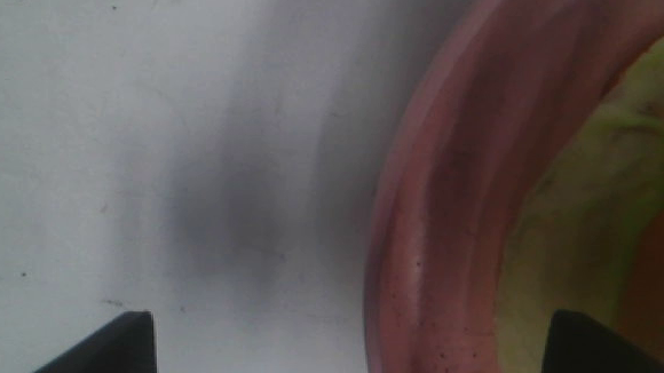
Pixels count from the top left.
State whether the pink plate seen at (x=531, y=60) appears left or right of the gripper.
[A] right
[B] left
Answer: [A] right
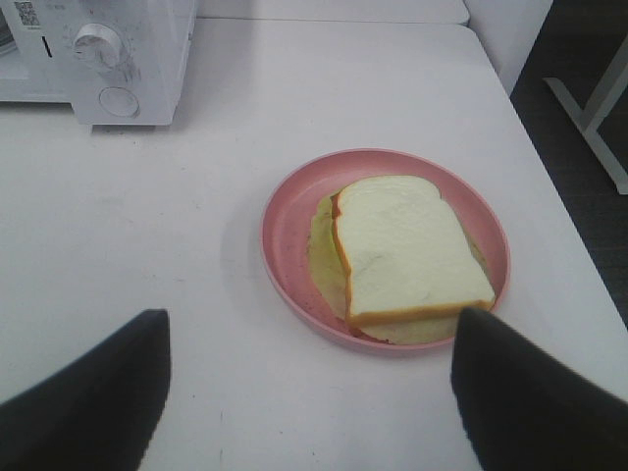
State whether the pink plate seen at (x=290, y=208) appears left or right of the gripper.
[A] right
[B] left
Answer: [B] left
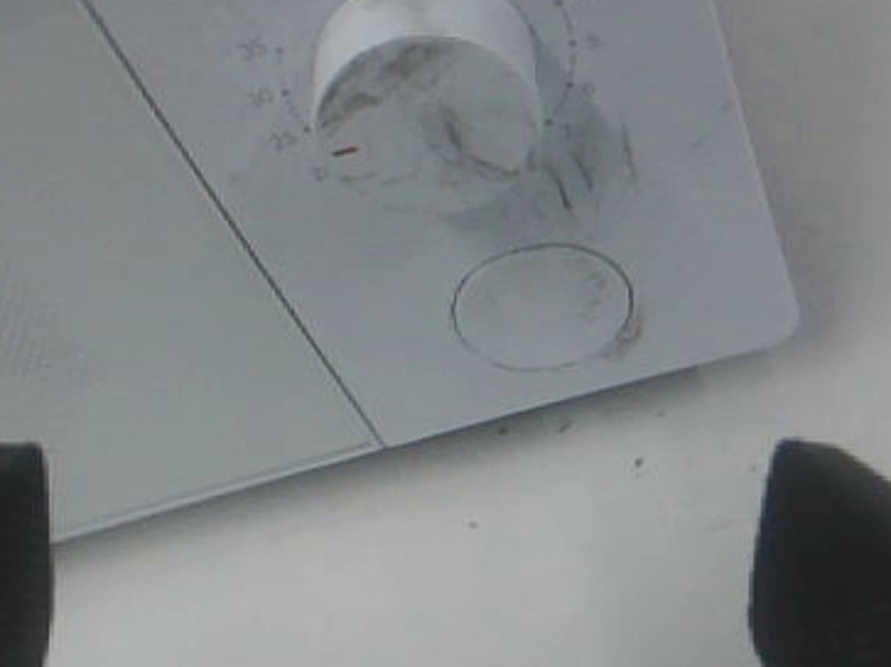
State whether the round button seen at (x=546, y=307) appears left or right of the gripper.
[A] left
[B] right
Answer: [B] right
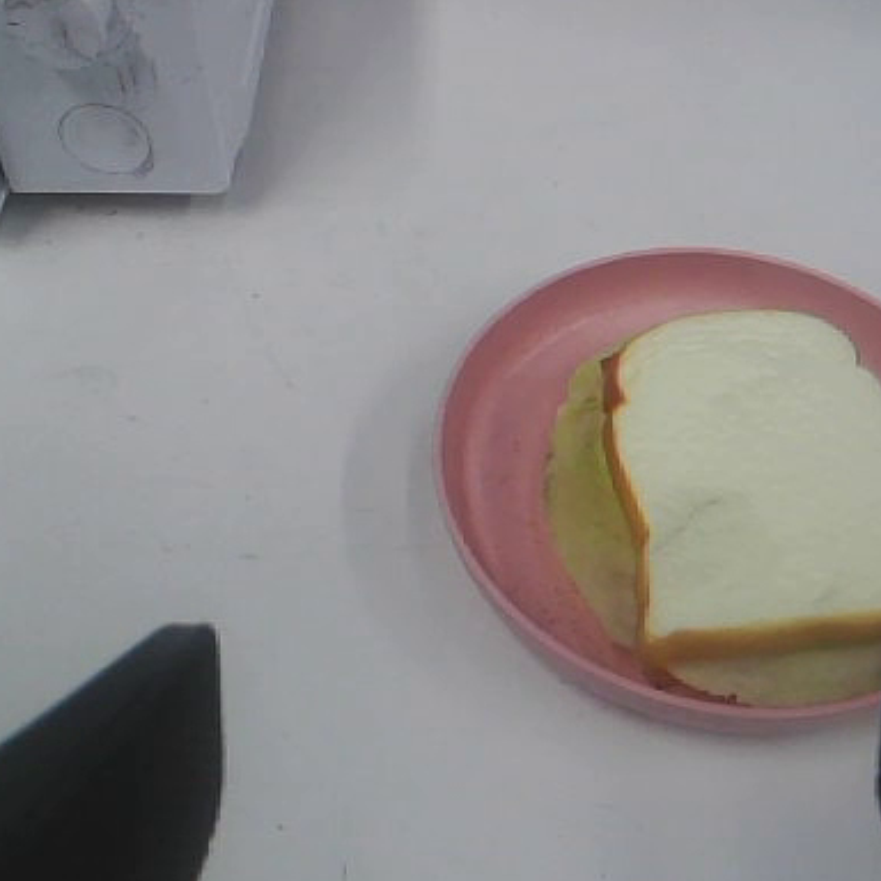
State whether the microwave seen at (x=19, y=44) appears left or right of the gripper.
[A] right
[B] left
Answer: [B] left
